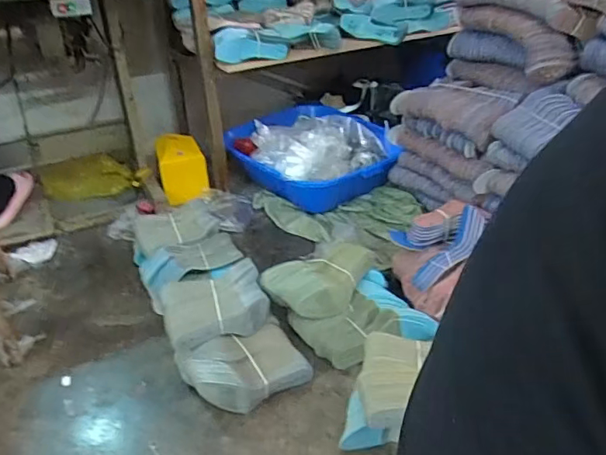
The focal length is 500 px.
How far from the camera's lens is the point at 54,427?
1029mm

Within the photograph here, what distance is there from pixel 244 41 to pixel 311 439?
112.7 centimetres

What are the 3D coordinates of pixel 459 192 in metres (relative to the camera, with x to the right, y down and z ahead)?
(0.457, -0.101, 1.460)

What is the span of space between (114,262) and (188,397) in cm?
61.7

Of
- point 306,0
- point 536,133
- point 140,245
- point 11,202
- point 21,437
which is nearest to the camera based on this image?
point 21,437

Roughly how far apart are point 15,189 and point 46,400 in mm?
815

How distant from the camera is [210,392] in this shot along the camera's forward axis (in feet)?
3.376

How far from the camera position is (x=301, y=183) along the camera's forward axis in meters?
1.587

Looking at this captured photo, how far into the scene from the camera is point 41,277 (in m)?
1.464

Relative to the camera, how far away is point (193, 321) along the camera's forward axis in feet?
3.626

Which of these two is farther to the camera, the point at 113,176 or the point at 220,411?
the point at 113,176

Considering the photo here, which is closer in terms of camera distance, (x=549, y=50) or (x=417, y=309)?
(x=417, y=309)

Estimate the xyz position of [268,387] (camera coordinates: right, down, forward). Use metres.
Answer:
(-0.071, 0.333, 1.040)

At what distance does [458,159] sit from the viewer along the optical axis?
4.674 ft

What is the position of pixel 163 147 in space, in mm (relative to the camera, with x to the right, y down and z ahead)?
(-500, -285, 1792)

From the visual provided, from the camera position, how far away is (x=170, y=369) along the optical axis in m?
1.134

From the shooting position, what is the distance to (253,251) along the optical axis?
1508 mm

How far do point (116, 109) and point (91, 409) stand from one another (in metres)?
1.157

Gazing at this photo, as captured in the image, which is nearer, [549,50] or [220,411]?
[220,411]

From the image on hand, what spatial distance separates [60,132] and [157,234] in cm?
72.9

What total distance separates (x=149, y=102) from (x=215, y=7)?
1.406 feet

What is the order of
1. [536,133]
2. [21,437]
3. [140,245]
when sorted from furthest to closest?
[140,245] > [536,133] > [21,437]

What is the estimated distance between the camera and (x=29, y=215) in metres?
1.613
